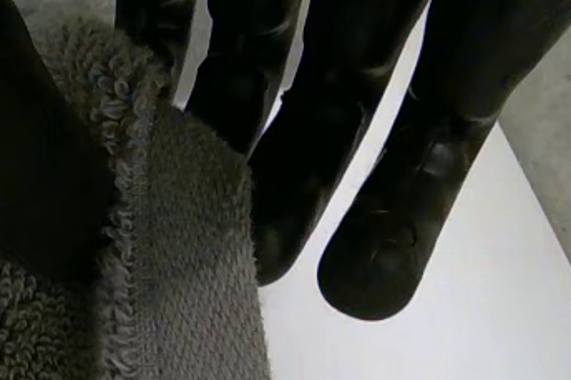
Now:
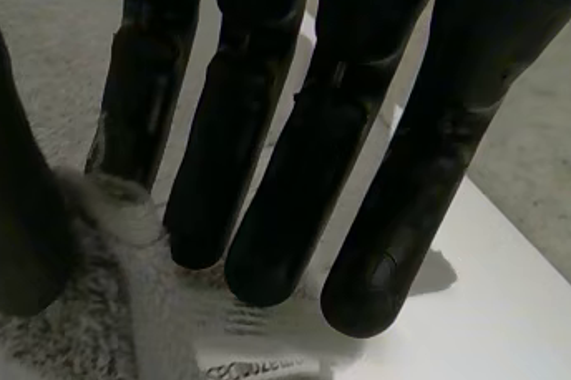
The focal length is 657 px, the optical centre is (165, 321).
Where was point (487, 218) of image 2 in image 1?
[527, 219]
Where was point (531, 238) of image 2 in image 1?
[569, 251]
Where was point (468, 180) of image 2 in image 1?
[520, 169]
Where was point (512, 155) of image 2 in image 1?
out of view
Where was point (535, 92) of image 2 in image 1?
out of view
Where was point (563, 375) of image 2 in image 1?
out of view
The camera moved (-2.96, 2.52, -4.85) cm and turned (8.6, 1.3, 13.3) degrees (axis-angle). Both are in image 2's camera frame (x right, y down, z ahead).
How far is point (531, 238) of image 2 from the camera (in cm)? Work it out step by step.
Same point in image 1: (569, 251)
Lens distortion: small
Corrected for the turn = (569, 251) rotated by (-8.6, -1.3, -13.3) degrees = (528, 262)
Shift in y = 262 − 238 = 24 px
Pixels from centre = 262 − 321 = -59 px
Depth = (focal length × move down − pixels from centre × move ahead) ÷ shift = (657 × 2.52 − (-59) × (-4.85)) ÷ 24 = (1655.64 − 286.15) ÷ 24 = 1369.49 ÷ 24 = 57.1 cm
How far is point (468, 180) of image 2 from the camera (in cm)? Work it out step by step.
Same point in image 1: (520, 169)
Lens distortion: small
Corrected for the turn = (520, 169) rotated by (-8.6, -1.3, -13.3) degrees = (459, 198)
Shift in y = 198 − 180 = 18 px
Pixels from centre = 198 − 321 = -123 px
Depth = (focal length × move down − pixels from centre × move ahead) ÷ shift = (657 × 2.52 − (-123) × (-4.85)) ÷ 18 = (1655.64 − 596.55) ÷ 18 = 1059.09 ÷ 18 = 58.8 cm
